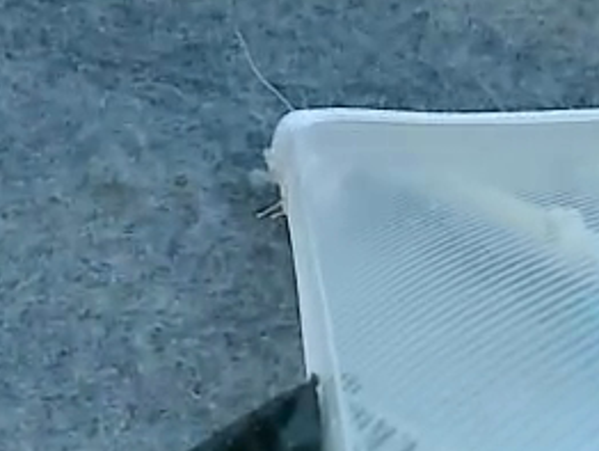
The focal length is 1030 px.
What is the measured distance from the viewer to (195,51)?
0.963ft

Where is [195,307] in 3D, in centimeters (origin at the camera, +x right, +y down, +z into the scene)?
(-2.8, 2.3, 28.4)

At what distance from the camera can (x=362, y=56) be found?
28.9 cm

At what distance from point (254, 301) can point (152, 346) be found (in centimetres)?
3.1

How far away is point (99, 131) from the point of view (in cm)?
29.3

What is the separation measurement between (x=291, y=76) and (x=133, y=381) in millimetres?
94

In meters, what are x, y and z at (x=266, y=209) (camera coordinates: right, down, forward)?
(-0.009, -0.004, 0.285)

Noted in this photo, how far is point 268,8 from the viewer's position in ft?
0.962

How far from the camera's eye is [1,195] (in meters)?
0.293

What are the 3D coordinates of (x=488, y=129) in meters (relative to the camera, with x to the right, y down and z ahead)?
(0.051, -0.026, 0.278)

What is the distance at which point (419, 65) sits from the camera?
0.287 metres

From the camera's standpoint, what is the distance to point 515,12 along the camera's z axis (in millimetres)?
286

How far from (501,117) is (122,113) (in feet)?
0.346

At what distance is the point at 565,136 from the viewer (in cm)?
26.9

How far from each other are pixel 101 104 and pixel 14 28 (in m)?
0.034

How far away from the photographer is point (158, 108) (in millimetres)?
292

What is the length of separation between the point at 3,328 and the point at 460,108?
139 mm
